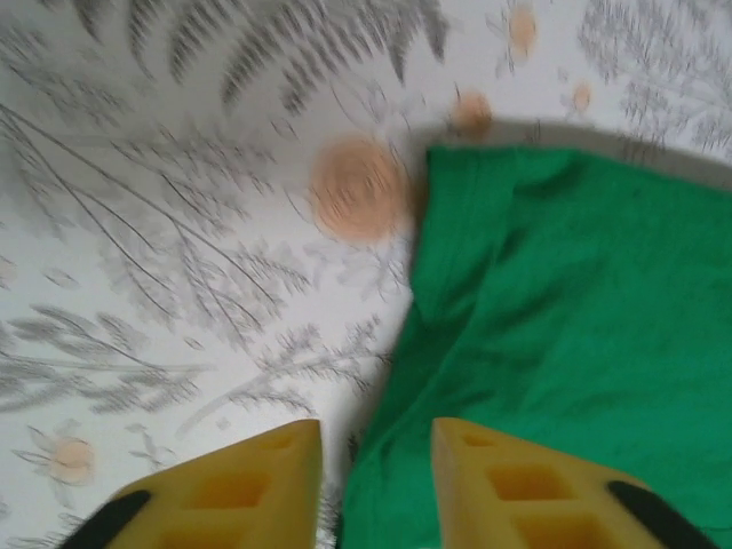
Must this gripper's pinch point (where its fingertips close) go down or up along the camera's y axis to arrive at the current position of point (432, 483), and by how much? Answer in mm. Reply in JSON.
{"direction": "down", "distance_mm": 56}

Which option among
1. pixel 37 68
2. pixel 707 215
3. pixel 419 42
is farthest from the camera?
pixel 707 215

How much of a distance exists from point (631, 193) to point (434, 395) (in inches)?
4.68

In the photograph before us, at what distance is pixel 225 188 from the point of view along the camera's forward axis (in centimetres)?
15.8

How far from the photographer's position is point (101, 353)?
0.499 ft

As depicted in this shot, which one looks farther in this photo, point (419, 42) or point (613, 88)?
point (613, 88)

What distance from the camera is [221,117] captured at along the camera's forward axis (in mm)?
154

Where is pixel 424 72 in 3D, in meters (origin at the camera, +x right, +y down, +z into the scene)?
(0.022, -0.080, 0.175)

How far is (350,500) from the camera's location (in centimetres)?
17.7

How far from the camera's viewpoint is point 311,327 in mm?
175

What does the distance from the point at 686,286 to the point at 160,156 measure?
0.752 ft

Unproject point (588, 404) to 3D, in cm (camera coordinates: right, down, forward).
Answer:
(10.2, 6.0, 20.6)

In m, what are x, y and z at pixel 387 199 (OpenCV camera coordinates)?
(0.007, -0.030, 0.177)

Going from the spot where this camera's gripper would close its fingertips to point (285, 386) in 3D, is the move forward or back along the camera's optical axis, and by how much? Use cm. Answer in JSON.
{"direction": "forward", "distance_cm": 8.1}

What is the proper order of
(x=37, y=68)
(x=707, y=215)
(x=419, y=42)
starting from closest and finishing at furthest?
(x=37, y=68) < (x=419, y=42) < (x=707, y=215)

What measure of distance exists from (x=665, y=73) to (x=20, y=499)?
321 mm

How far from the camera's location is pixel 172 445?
6.47 inches

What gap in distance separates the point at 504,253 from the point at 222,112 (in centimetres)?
11.6

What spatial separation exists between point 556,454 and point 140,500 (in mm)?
64

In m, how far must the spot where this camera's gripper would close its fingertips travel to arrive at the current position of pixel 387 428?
0.085

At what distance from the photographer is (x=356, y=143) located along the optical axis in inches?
6.70

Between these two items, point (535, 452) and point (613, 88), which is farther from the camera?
point (613, 88)

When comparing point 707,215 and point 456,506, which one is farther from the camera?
point 707,215

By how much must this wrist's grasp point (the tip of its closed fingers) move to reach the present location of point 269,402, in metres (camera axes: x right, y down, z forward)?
(-0.041, 0.015, 0.080)

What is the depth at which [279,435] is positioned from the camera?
8.3 cm

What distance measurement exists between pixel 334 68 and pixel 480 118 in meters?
0.064

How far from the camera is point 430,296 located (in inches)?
7.11
